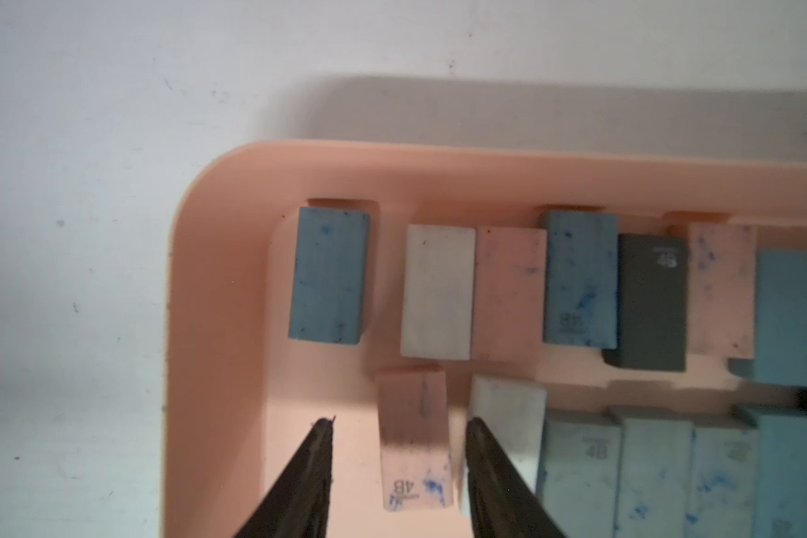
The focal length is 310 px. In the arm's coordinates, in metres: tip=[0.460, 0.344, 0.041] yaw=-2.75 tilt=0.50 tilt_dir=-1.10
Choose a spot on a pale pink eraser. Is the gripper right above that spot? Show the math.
Pale pink eraser: pixel (510, 251)
Spot straight below the gripper: (402, 414)
Offset right in the picture ≈ 0.038 m
Offset up in the picture ≈ 0.053 m
Picture right, in the arm's axes = (cos(yaw), sin(yaw)) = (cos(-2.75), sin(-2.75)) = (-0.924, -0.382)
Picture up, in the arm's axes = (-sin(yaw), cos(yaw)) = (0.382, -0.924)
Move = offset right × picture right + offset up × picture up = 0.038 × (-0.924, -0.382) + 0.053 × (0.382, -0.924) = (-0.015, -0.063) m
Goal = tip + move = (0.460, 0.344) + (-0.015, -0.063) = (0.445, 0.281) m
Length of the move = √((-0.015)² + (-0.063)²) = 0.065 m
Lined up (within 0.02 m)? 0.065 ≥ 0.02, so no
